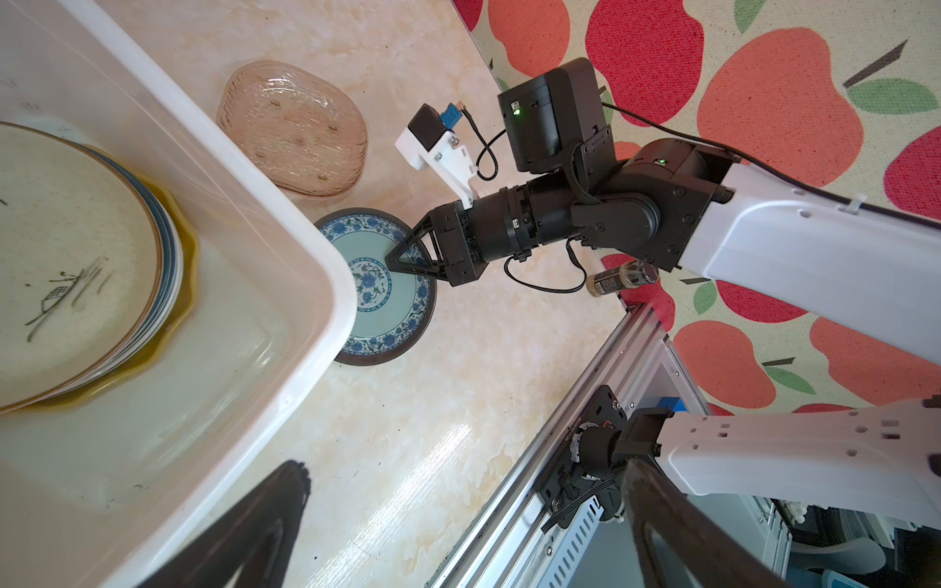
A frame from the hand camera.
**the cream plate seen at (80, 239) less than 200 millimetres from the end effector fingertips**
no

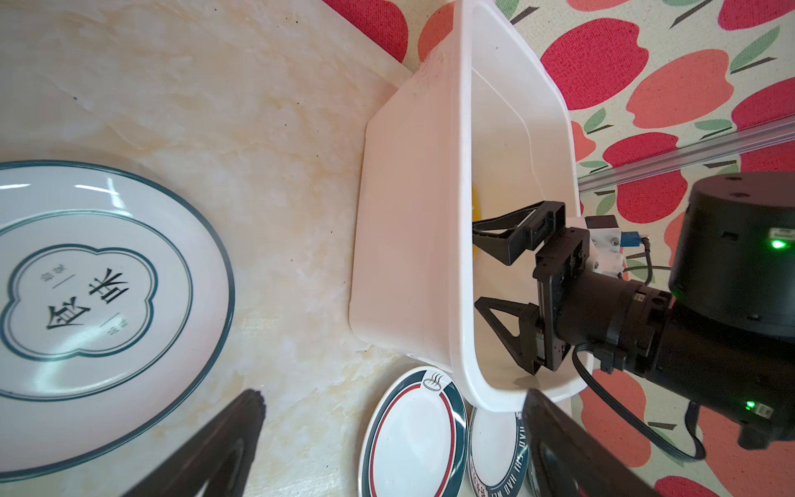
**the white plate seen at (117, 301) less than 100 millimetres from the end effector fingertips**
no

